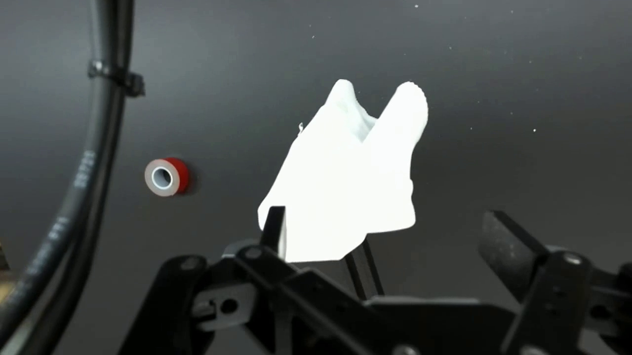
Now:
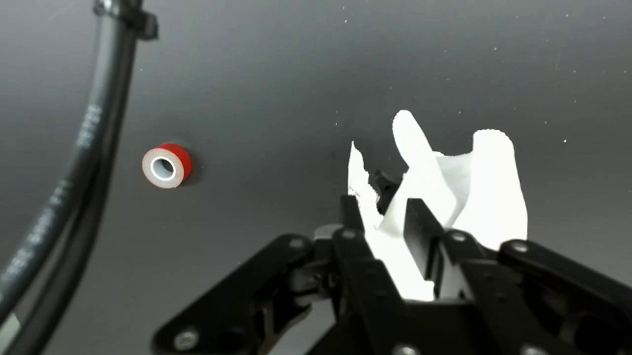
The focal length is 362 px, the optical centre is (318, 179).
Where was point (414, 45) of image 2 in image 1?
[376, 53]
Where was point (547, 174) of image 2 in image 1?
[521, 167]
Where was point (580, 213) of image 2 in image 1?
[564, 207]
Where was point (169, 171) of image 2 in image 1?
[167, 181]
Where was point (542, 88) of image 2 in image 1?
[500, 83]
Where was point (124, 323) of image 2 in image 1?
hidden
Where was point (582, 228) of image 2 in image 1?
[569, 223]
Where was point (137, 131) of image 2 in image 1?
[142, 147]
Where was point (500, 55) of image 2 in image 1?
[455, 56]
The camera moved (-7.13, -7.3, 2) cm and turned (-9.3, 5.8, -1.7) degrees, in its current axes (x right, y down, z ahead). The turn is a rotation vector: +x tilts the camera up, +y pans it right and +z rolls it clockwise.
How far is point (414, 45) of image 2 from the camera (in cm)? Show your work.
Same point in image 1: (376, 53)
Lens distortion: small
Corrected for the turn = (376, 53) rotated by (9.3, -5.8, 1.7) degrees = (347, -14)
Parallax in x = 347 - 414 = -67 px
Pixels from centre = 347 - 318 = 29 px
Depth = (focal length * move right - pixels from centre * move ahead) / parallax = (362 * (-7.13) - 29 * 2) / (-67) = (-2581.06 - 58) / (-67) = -2639.06 / (-67) = 39.4 cm
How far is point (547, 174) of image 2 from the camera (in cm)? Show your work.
Same point in image 1: (521, 167)
Lens distortion: small
Corrected for the turn = (521, 167) rotated by (9.3, -5.8, 1.7) degrees = (479, 115)
Parallax in x = 479 - 547 = -68 px
Pixels from centre = 479 - 318 = 161 px
Depth = (focal length * move right - pixels from centre * move ahead) / parallax = (362 * (-7.13) - 161 * 2) / (-68) = (-2581.06 - 322) / (-68) = -2903.06 / (-68) = 42.7 cm
